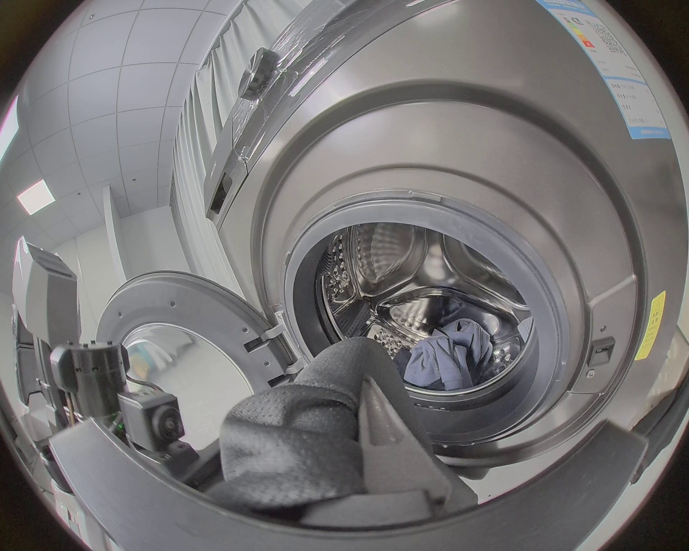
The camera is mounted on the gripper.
Am I right that the surface at [275, 344] is closer to the camera than the drum located at [402, 286], or not?
Answer:
Yes
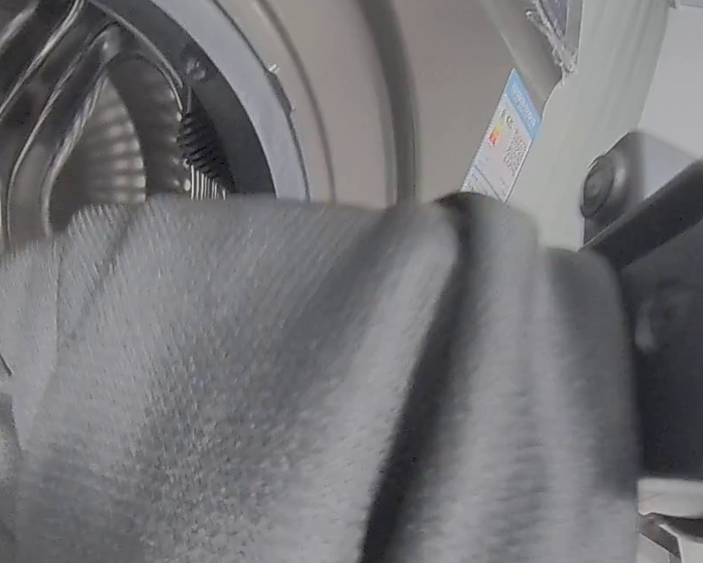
Am I right that the surface at [29, 81] is closer to the camera than the surface at [122, 130], or not?
Answer:
Yes
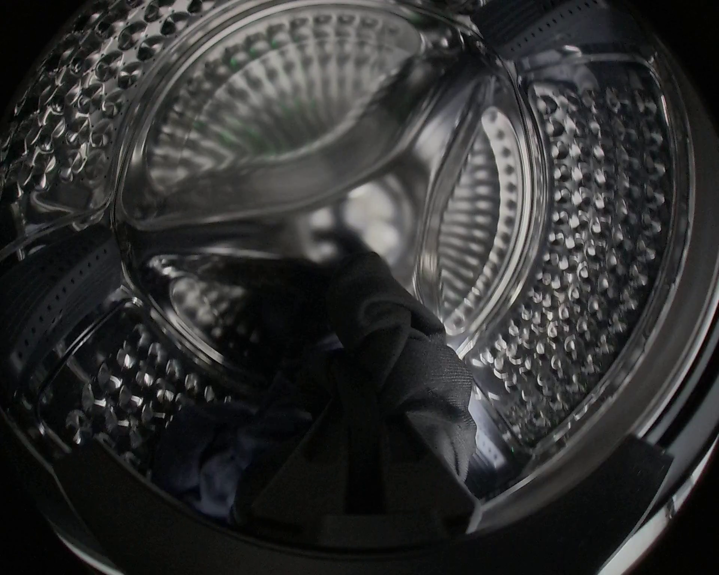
Am I right that the surface at [503, 182] is closer to the camera than the surface at [479, 127], or not?
Answer:
No
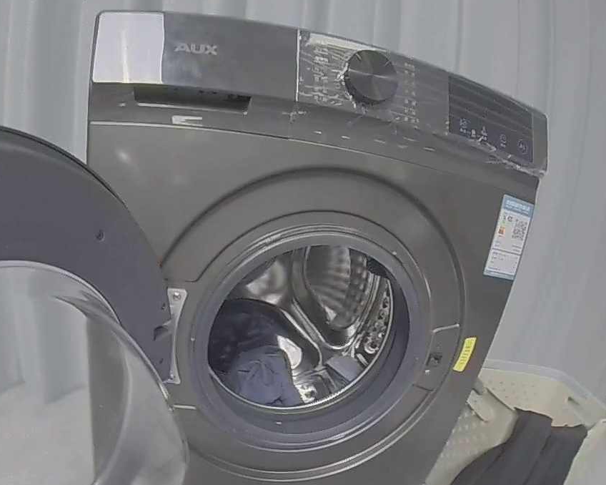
Am I right that the surface at [48, 116] is closer to the camera than the surface at [258, 210], or not?
Answer:
No
